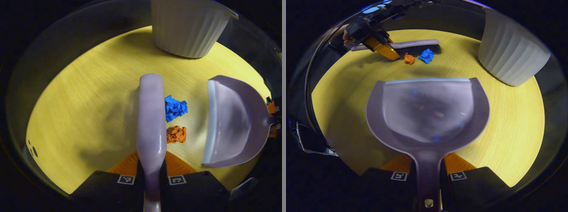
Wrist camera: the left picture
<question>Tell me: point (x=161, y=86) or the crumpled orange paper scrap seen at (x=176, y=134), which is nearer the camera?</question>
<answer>Point (x=161, y=86).</answer>
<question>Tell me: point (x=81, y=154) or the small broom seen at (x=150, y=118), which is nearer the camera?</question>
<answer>The small broom seen at (x=150, y=118).</answer>
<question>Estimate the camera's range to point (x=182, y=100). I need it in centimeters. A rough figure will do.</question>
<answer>Approximately 19 centimeters.</answer>
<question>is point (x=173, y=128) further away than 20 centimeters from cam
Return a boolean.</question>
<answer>False</answer>
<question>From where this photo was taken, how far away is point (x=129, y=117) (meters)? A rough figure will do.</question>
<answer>Approximately 0.19 meters.</answer>
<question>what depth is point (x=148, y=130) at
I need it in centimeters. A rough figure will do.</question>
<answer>Approximately 10 centimeters.</answer>
